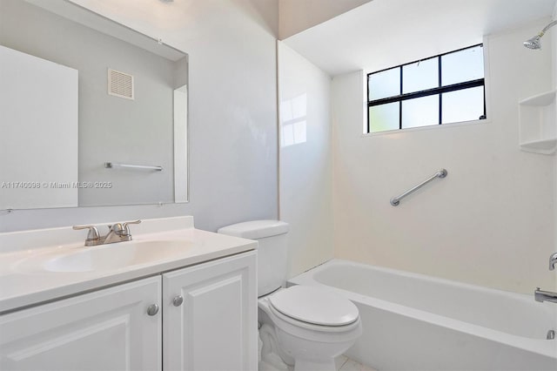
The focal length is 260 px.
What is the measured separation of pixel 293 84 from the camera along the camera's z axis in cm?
207

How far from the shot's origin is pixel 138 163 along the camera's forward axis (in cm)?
120

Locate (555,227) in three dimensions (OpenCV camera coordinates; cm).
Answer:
(169, 26, 159)

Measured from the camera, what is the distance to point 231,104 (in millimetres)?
1591

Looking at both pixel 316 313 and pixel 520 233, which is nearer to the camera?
pixel 316 313

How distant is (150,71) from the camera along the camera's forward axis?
1259 mm

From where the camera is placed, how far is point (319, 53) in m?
2.13

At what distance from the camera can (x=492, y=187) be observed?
1.81 m

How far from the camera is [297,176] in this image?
209 centimetres

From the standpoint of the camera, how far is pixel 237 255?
924 millimetres

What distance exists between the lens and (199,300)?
2.62 feet

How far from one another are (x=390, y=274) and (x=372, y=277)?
15cm

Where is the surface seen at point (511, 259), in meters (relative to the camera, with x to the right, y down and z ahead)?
(1.57, 0.50, 1.75)

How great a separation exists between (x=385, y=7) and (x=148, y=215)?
5.87ft

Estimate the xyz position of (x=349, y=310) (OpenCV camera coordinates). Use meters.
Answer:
(0.34, 0.60, 1.24)

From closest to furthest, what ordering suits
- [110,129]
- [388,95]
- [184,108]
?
[110,129] < [184,108] < [388,95]

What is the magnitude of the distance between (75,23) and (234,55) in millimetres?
817

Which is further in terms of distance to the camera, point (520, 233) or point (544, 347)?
point (520, 233)

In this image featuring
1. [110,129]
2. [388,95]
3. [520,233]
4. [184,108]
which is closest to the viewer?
[110,129]

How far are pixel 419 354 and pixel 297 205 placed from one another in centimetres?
119

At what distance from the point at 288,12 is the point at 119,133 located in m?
1.51

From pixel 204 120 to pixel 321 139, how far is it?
49.2 inches

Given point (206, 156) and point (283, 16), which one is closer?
point (206, 156)
